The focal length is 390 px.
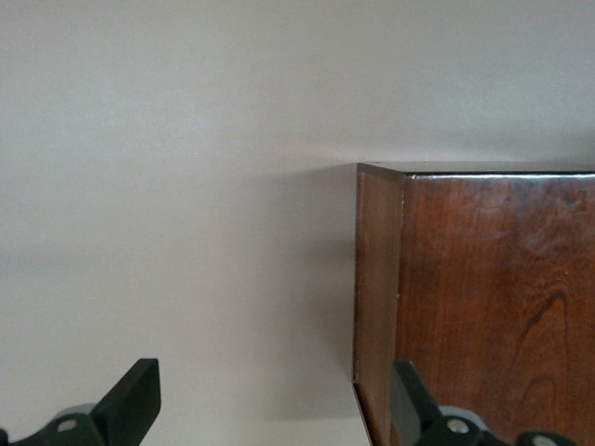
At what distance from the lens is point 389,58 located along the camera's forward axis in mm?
533

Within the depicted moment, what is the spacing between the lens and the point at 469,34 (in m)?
0.53

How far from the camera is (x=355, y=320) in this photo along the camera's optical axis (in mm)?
587

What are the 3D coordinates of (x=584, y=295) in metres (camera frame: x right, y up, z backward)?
(0.278, -0.070, -0.374)

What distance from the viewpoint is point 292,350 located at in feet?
1.98

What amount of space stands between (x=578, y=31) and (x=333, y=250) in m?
0.45

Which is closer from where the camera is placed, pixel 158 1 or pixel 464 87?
pixel 158 1

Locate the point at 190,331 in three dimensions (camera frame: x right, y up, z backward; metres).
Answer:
(-0.162, -0.165, -0.590)

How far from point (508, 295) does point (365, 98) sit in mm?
314

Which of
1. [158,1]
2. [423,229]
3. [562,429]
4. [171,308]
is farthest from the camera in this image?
[171,308]

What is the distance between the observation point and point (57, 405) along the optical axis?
0.60 metres

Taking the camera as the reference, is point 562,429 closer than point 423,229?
No

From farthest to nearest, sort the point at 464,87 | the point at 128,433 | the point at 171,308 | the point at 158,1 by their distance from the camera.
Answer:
the point at 171,308, the point at 464,87, the point at 158,1, the point at 128,433

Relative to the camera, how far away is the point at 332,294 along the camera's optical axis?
0.59m

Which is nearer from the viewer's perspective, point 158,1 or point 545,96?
point 158,1

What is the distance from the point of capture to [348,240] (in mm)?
576

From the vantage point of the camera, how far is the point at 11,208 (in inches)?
21.52

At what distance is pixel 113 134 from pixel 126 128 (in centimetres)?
2.0

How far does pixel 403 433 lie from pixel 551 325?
1.087ft

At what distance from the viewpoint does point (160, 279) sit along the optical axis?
574 millimetres

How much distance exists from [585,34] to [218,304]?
639 mm

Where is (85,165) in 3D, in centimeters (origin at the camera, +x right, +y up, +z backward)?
(-29.1, 7.9, -54.1)

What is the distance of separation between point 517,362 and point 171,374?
0.48 meters
